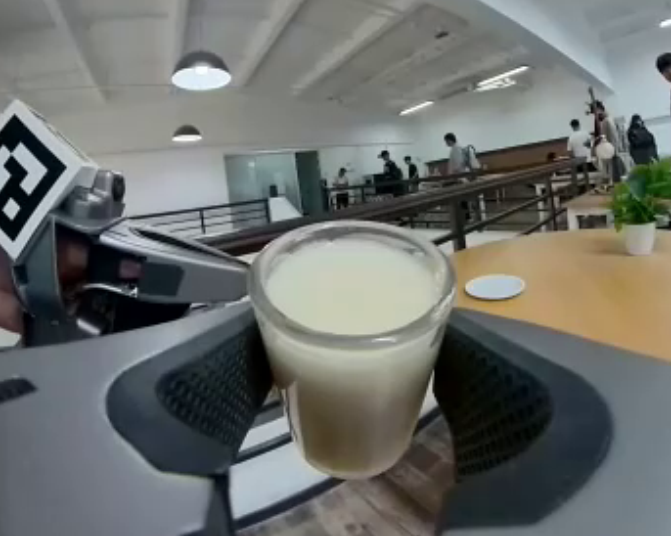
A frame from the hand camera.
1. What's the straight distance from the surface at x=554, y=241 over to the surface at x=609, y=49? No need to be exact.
approx. 20ft
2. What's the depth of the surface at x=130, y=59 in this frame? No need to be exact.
approx. 11ft
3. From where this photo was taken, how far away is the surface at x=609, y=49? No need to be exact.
approx. 10ft
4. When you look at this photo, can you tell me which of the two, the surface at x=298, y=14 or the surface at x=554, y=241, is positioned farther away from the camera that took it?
the surface at x=298, y=14
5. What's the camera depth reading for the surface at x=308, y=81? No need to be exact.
approx. 18ft
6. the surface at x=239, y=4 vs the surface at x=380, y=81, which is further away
the surface at x=380, y=81
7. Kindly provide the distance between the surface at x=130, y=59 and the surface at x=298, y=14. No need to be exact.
approx. 9ft
